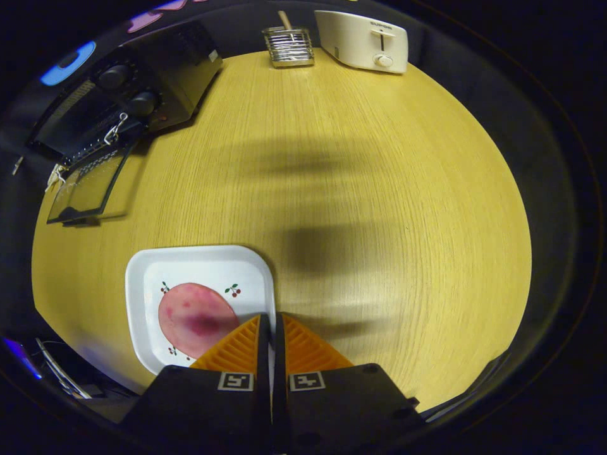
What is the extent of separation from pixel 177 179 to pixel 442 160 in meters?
0.290

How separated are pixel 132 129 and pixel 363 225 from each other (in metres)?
0.304

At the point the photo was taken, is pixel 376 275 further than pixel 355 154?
No

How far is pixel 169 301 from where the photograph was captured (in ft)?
0.499

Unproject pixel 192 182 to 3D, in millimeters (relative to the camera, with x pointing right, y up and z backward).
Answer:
(-112, 55, -186)

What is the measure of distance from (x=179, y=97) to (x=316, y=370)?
310mm

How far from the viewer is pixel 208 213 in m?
0.177

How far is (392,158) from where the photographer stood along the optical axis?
0.180 metres

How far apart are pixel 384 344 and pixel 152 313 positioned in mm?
223

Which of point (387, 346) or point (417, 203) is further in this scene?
point (417, 203)

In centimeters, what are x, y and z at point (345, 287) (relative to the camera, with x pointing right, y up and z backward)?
(3.4, -5.3, -15.6)

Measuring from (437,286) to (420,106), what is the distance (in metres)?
0.256

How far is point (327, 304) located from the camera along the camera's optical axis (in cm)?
15.3

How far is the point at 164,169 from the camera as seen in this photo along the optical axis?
194mm

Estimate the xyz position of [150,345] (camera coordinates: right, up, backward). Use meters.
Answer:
(-0.157, -0.144, -0.138)

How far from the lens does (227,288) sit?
6.14 inches

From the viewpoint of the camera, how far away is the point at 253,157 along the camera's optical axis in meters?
0.188

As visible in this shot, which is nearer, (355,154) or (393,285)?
(393,285)

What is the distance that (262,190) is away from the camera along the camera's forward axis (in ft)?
0.585

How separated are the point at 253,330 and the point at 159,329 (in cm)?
12.2

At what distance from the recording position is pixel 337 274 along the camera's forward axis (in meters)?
0.158
